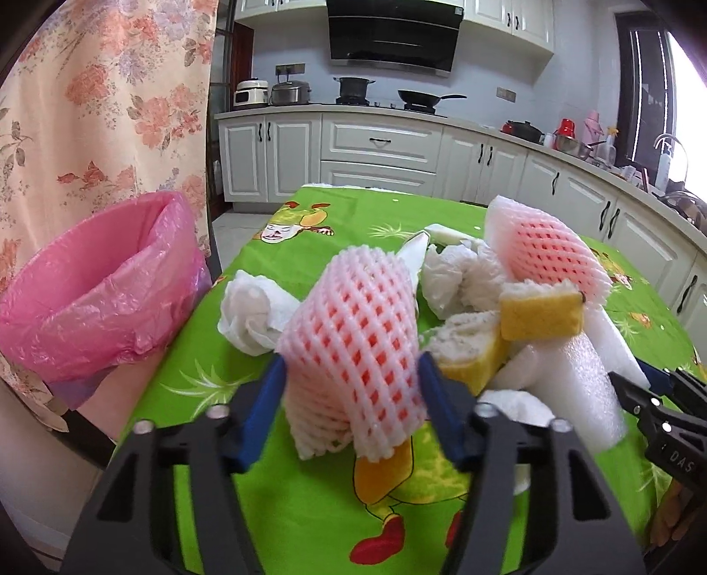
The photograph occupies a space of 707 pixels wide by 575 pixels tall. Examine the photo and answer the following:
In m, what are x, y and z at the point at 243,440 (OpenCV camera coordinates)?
(-0.031, 0.042, 0.065)

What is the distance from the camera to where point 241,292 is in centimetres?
16.9

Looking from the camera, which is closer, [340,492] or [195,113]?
[340,492]

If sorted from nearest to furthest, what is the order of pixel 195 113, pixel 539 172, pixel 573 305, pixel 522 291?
pixel 573 305 < pixel 522 291 < pixel 195 113 < pixel 539 172

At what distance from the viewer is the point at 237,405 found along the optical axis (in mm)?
77

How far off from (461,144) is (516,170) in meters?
0.409

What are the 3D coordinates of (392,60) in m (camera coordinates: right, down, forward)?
(0.293, -1.695, 1.452)

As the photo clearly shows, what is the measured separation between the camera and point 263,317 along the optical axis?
16.9cm

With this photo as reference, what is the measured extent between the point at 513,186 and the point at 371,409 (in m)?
1.886

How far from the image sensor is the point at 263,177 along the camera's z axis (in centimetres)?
171.3

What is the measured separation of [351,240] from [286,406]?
0.783 ft

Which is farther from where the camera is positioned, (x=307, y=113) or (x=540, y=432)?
(x=307, y=113)

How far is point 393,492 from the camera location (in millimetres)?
118

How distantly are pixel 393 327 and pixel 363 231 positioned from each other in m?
0.253

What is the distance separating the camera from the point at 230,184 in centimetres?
177.2

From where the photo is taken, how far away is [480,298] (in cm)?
19.9

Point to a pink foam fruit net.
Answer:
(354, 350)

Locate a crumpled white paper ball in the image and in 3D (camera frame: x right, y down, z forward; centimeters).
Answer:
(252, 314), at (-6.4, 1.5, 16.6)

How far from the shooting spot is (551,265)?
0.161 m

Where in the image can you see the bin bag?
[93,292]
